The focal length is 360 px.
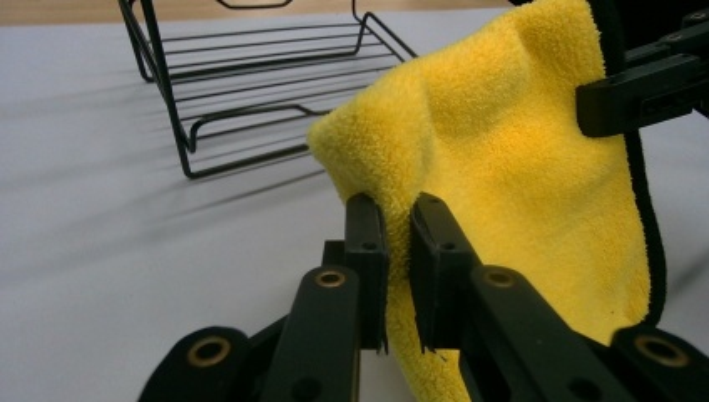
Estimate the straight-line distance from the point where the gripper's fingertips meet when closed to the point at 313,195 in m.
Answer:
0.136

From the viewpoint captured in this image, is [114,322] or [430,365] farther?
[114,322]

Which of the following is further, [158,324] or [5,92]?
[5,92]

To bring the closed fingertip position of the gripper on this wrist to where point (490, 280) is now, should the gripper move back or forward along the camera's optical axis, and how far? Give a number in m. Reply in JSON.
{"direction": "back", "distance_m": 0.044}

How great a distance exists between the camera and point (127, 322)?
171 millimetres

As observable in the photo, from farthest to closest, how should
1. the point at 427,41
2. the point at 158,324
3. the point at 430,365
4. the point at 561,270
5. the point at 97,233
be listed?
the point at 427,41, the point at 97,233, the point at 158,324, the point at 561,270, the point at 430,365

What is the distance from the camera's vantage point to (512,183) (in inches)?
5.81

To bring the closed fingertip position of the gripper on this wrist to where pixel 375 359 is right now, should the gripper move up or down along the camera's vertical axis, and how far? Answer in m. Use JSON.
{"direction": "down", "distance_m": 0.072}

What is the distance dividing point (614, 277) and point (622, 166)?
0.048 meters

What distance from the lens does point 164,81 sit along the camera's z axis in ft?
0.571

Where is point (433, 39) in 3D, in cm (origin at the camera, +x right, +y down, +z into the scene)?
(9.4, -19.3, 43.2)

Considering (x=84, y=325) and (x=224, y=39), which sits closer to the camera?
(x=84, y=325)

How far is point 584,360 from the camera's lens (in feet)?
0.164

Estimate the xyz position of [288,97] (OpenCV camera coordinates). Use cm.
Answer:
(-5.6, -8.6, 30.3)

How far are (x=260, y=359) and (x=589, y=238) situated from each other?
5.84 inches

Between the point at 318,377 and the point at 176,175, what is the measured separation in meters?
0.214

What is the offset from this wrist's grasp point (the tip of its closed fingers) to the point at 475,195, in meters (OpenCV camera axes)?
(0.037, -0.010, 0.028)

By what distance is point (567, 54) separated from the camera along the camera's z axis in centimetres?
14.0

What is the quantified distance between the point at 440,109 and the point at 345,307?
0.286 ft

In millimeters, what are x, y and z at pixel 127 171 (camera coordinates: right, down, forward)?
(-140, -18, 223)

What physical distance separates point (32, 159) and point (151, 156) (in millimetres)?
63

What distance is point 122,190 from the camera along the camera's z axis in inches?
8.42

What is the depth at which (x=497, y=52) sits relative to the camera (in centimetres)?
13.3

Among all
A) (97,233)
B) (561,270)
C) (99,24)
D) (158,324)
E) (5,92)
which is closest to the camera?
(561,270)

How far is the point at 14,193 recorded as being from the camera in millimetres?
198

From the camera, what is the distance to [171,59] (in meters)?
0.301

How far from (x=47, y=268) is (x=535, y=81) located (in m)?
0.243
